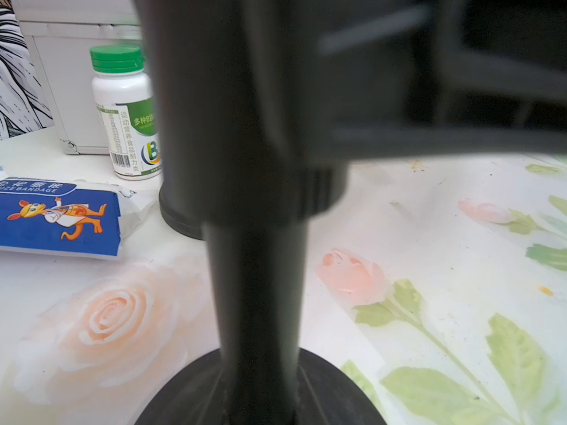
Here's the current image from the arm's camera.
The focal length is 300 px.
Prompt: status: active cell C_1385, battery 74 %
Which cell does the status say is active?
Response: C_1385

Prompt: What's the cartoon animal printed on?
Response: the blue bandage packet

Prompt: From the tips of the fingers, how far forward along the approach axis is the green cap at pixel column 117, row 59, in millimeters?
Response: 217 mm

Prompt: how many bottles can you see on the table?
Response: one

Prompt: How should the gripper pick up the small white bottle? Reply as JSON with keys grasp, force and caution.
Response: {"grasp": "close around the sides of the body, below the lid", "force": "gentle to moderate", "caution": "keep it upright and don't twist the lid"}

